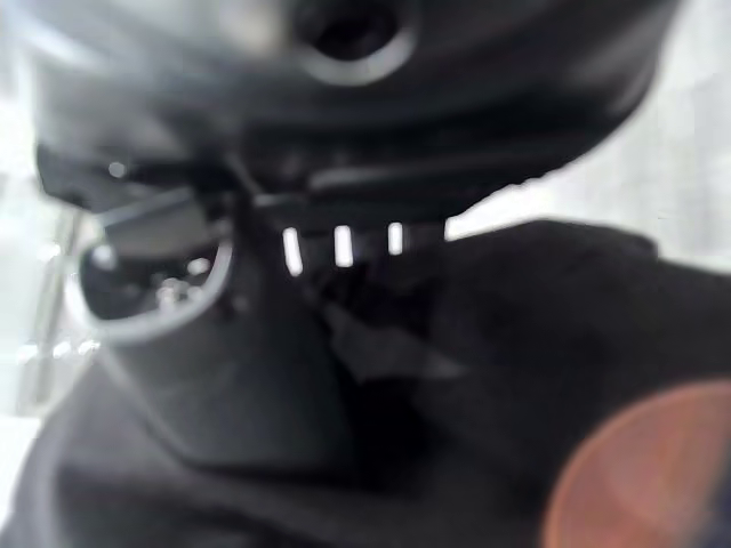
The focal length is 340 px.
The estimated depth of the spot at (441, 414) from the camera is 7.6 cm.
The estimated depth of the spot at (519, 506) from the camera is 6.4 cm.
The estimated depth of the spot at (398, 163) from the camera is 6.4 cm.
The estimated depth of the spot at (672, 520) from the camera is 6.0 cm.
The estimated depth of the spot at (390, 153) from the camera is 6.2 cm.
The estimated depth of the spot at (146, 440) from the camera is 6.9 cm.
